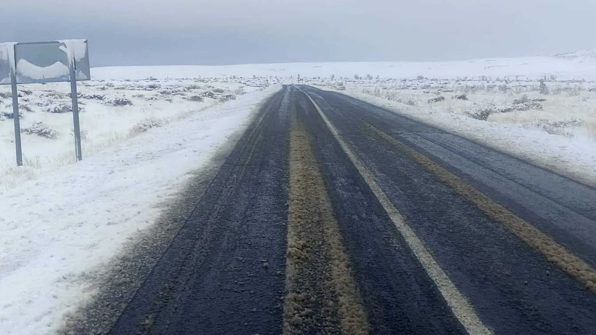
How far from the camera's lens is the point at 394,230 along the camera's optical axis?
6.00m

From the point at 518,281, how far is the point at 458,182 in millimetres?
4307

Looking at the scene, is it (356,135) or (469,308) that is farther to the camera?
(356,135)

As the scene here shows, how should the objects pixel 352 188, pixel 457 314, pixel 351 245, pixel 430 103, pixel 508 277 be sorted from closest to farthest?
pixel 457 314 < pixel 508 277 < pixel 351 245 < pixel 352 188 < pixel 430 103

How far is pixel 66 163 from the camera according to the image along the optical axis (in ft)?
41.7

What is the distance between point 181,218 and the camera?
6865 mm

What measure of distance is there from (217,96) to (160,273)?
136 ft

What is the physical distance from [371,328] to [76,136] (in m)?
11.5

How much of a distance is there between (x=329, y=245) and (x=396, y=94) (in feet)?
134

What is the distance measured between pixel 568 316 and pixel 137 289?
3415 mm

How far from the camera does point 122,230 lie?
6.49 meters

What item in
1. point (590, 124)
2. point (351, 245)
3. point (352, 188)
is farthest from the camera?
point (590, 124)

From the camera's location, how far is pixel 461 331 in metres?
3.55

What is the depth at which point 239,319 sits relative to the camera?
3.96 metres

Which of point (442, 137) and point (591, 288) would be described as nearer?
point (591, 288)

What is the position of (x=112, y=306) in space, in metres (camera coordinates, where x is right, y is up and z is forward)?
(-1.45, -1.09, 4.28)

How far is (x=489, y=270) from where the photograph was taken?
15.5ft

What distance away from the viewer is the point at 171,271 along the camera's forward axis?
4.99 metres

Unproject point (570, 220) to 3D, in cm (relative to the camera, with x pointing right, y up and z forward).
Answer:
(330, -64, 632)

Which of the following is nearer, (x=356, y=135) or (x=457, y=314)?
(x=457, y=314)

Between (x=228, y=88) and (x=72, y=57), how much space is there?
53.8m

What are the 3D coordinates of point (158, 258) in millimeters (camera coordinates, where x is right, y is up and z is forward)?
(-1369, -899, 5389)

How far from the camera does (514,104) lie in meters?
28.2
